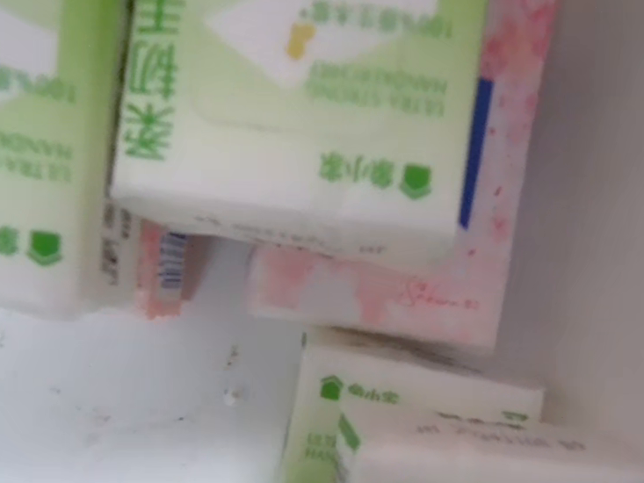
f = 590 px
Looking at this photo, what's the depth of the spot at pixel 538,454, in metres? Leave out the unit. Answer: 0.090
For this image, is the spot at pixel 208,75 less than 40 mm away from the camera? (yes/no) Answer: No.
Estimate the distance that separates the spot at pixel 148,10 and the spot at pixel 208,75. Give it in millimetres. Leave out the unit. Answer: 12
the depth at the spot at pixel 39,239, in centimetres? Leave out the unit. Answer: 8.6
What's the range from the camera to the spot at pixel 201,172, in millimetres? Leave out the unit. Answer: 91
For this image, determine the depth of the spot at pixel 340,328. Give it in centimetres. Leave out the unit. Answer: 12.6
